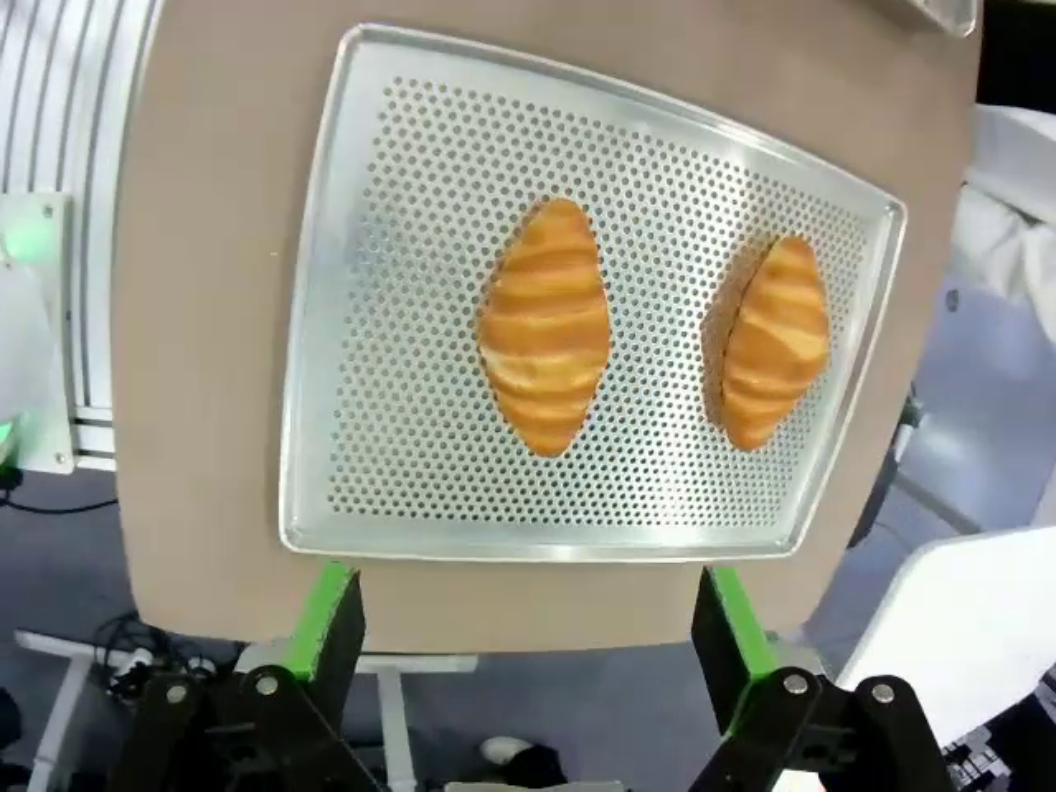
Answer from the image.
the bread seen at (545, 317) width, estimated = 3 inches
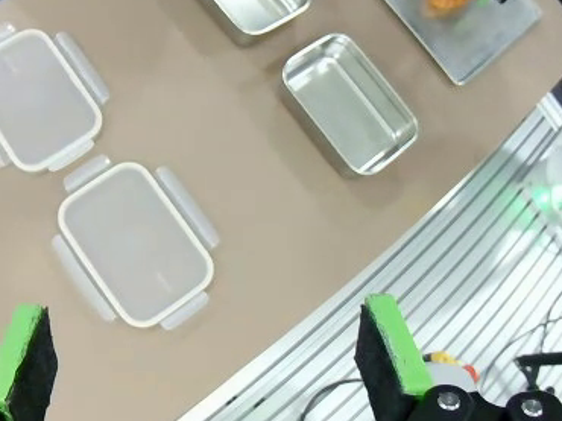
the plastic lid seen at (126, 233) width, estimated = 5 inches
